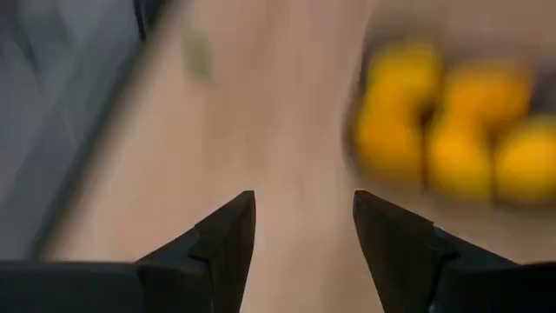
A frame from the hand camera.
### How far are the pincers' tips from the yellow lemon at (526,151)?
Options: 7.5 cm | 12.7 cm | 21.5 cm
21.5 cm

